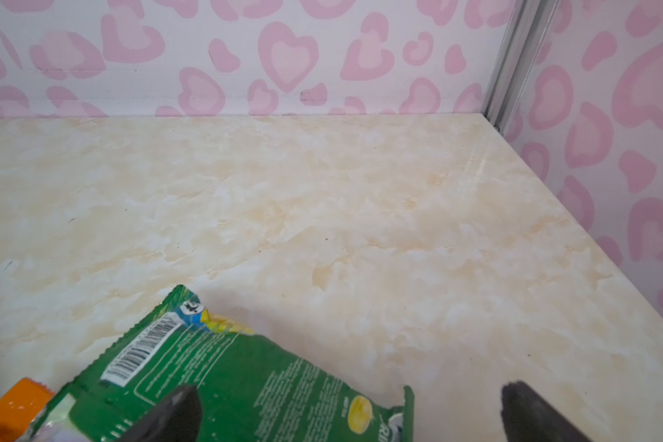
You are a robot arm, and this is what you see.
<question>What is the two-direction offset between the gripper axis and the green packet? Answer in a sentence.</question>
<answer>Slide 20 millimeters to the left and 44 millimeters down.</answer>
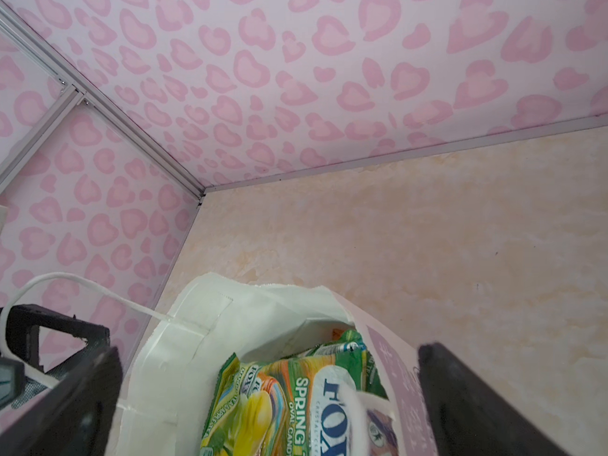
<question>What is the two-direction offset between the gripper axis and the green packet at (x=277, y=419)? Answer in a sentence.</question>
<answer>Slide 10 millimeters to the right and 185 millimeters down.</answer>
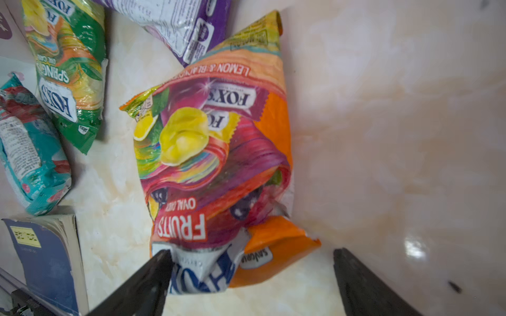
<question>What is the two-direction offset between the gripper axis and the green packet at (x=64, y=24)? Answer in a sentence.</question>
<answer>Slide 161 millimeters to the left and 116 millimeters up.</answer>
